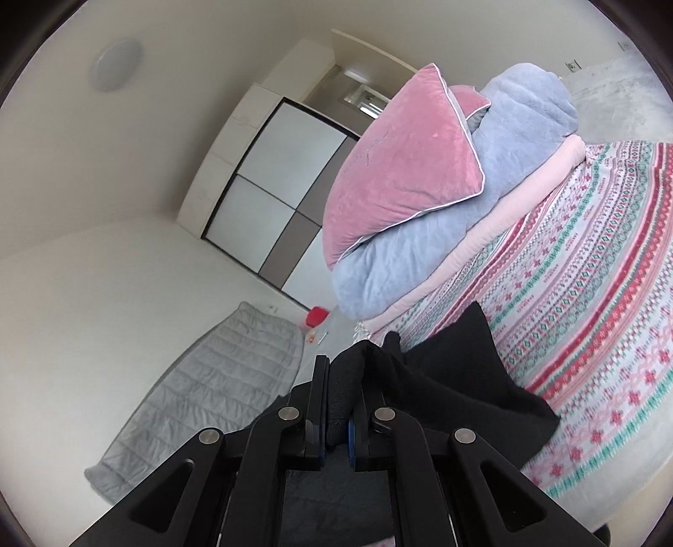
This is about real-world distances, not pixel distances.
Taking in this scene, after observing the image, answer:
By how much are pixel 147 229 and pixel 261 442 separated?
2.807 m

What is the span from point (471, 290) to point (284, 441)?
22.56 inches

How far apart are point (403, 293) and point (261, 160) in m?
2.231

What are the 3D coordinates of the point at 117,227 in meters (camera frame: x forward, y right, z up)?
(1.756, -2.070, 0.637)

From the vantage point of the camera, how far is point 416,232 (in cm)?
64.4

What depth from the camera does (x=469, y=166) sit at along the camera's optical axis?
42.1 centimetres

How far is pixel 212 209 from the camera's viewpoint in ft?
8.142

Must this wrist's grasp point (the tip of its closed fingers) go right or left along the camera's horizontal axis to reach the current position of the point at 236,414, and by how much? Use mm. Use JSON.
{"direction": "left", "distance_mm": 499}

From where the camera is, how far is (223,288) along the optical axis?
7.097 feet

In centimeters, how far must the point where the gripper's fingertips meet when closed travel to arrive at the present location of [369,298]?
69.5

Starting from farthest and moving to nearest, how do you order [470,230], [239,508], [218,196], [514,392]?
[218,196] > [470,230] > [514,392] > [239,508]

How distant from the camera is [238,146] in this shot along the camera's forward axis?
2.227 metres

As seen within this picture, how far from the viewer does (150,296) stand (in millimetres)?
1516

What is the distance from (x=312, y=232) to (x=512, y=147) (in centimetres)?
222.3

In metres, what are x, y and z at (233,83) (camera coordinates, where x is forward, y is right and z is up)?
(1.910, -1.084, 2.212)

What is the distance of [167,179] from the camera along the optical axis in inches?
84.79

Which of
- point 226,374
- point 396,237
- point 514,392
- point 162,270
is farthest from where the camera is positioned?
point 162,270

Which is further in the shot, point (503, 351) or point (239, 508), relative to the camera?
point (503, 351)

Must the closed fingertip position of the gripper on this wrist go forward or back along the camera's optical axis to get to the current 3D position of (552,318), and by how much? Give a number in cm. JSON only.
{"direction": "forward", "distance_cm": 16.1}

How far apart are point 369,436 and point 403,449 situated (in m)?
0.014

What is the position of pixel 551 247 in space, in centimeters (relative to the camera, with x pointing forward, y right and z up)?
(35.4, 39.3, 8.6)

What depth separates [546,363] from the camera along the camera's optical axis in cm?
26.4

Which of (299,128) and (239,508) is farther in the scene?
(299,128)

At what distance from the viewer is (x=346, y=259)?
2.830 feet

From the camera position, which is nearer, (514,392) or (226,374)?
(514,392)

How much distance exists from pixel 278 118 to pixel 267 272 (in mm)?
1615

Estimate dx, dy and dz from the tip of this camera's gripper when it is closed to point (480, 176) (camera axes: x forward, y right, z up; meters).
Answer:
(0.286, 0.278, 0.265)
